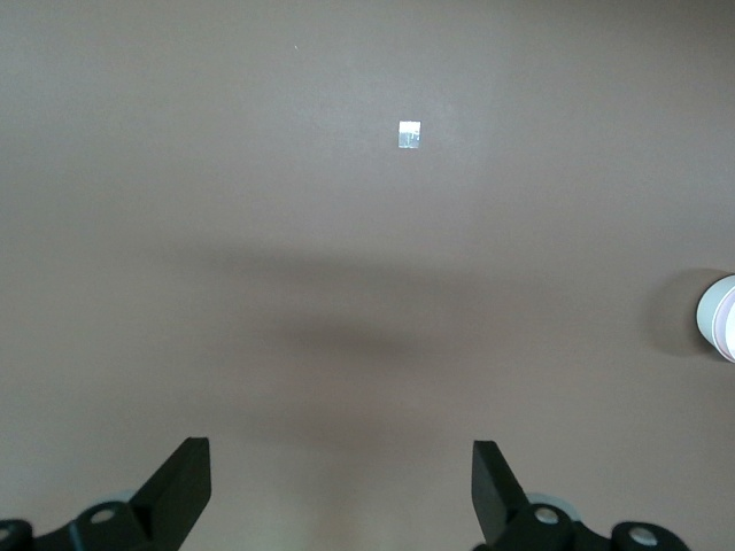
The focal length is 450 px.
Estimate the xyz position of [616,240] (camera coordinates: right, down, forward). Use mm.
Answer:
(306, -50, 552)

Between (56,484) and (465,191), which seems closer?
(465,191)

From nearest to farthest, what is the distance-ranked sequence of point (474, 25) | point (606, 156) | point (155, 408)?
point (474, 25)
point (606, 156)
point (155, 408)

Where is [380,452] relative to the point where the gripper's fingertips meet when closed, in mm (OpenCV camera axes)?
(24, 179, 457)

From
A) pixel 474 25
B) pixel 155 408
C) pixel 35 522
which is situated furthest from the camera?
pixel 35 522

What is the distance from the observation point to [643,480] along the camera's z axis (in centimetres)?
63.4

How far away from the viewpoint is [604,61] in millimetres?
503

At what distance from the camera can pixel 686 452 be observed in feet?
2.048

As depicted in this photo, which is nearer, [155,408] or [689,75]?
[689,75]

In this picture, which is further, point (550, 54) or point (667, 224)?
point (667, 224)

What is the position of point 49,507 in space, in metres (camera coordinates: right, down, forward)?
(-0.465, 0.329, 0.640)

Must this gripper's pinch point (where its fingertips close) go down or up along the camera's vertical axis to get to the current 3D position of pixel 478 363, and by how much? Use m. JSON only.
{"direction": "down", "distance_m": 0.048}

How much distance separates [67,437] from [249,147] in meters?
0.477

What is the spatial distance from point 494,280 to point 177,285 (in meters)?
0.402

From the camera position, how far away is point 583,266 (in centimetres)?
56.0

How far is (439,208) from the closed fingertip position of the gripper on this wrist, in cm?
41.7

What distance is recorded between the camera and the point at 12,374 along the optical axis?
59.0 centimetres

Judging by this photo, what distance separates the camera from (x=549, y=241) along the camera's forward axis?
0.552 m

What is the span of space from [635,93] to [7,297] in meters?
0.811

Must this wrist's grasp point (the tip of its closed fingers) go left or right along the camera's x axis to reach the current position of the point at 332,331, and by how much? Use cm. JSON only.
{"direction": "left", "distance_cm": 4.0}

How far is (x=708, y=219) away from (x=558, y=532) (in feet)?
1.969

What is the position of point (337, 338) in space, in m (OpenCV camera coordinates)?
(-0.044, 0.075, 0.581)

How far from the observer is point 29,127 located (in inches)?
20.35

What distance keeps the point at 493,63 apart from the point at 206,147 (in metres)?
0.346

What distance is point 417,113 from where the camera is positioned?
1.692 ft

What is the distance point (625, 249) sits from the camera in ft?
1.820

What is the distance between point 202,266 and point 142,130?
173mm
